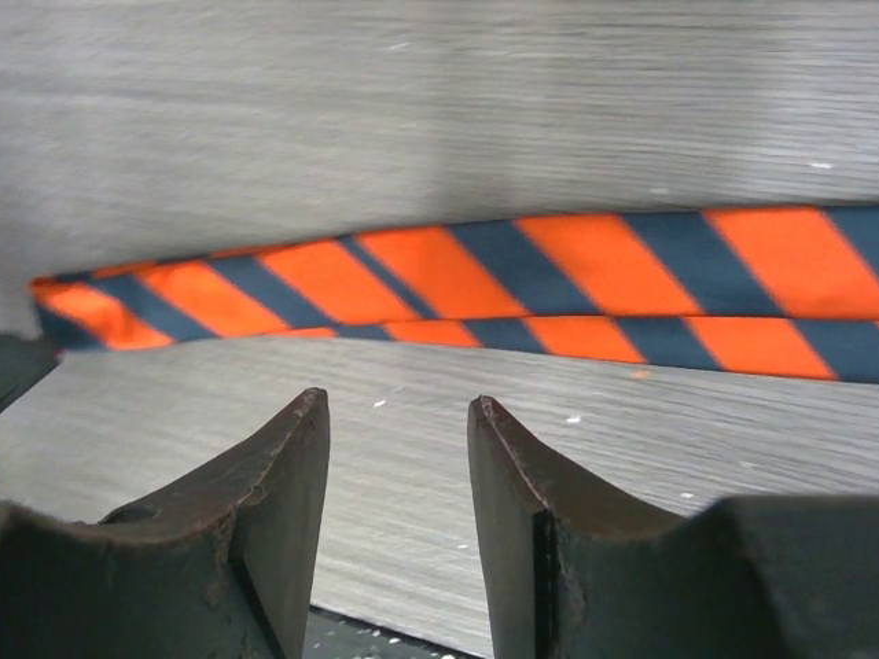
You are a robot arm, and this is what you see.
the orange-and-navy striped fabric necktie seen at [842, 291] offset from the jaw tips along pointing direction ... 1.6 in
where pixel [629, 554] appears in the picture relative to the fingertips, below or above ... Below
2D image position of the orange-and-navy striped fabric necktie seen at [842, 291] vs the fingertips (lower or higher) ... Higher
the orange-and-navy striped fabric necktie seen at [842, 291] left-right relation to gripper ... Right
